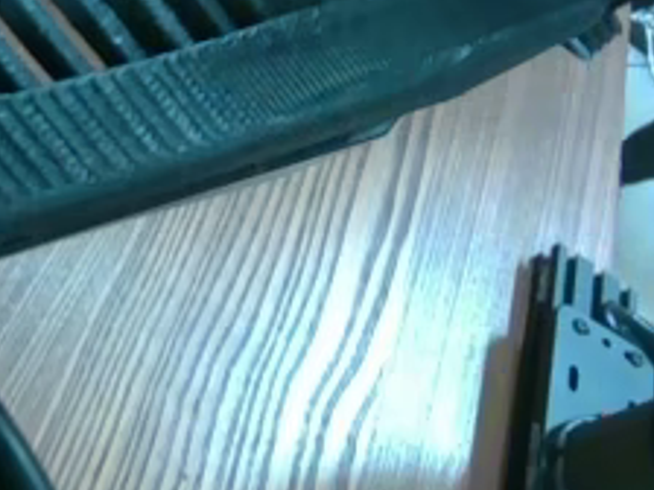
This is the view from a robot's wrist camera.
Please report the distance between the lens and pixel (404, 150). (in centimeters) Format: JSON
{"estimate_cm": 58.3}
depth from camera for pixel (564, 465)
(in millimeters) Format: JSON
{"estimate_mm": 480}
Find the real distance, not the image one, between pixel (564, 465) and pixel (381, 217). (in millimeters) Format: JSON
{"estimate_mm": 159}
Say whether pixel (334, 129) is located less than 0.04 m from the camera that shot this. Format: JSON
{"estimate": false}
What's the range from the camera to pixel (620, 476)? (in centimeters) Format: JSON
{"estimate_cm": 45.4}
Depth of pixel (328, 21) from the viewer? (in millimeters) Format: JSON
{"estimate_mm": 90}
